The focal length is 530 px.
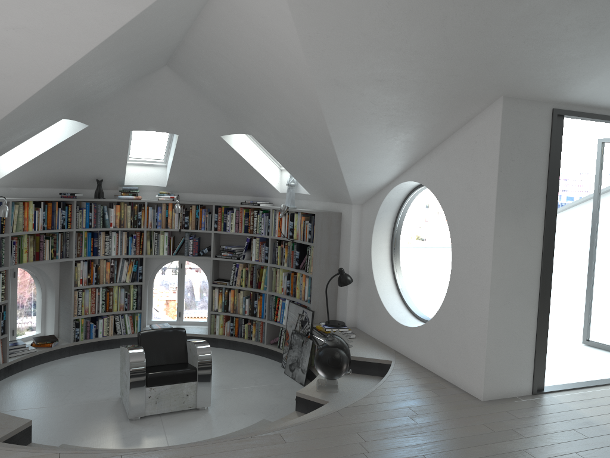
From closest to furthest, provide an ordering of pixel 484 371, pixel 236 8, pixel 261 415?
pixel 236 8, pixel 484 371, pixel 261 415

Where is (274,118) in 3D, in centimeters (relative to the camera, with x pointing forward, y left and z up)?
(500, 29, 90)

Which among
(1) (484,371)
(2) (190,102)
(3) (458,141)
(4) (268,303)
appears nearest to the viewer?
(1) (484,371)

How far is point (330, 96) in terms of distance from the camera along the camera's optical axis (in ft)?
12.8

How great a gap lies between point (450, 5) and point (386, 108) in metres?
1.16

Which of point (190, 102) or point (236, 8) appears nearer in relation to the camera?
point (236, 8)

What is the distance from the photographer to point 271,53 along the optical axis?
367 centimetres

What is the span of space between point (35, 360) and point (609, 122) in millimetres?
6770

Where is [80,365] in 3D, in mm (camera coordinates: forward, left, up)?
(6572, 2792, -1891)

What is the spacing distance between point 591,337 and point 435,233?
10605mm

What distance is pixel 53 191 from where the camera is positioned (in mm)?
6896

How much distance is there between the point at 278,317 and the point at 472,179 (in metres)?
3.57

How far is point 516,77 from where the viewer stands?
392cm

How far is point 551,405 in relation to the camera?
427cm

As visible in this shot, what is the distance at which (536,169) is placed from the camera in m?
4.33

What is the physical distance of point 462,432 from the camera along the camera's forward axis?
3704 mm

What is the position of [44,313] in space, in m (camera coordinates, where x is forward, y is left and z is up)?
(7.09, 3.50, -1.34)

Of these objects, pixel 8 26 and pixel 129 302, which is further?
pixel 129 302

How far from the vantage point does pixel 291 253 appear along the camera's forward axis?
6.96m

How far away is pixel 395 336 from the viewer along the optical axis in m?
5.53

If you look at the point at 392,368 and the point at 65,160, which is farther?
the point at 65,160

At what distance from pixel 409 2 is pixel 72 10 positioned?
185cm

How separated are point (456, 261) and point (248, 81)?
239 cm
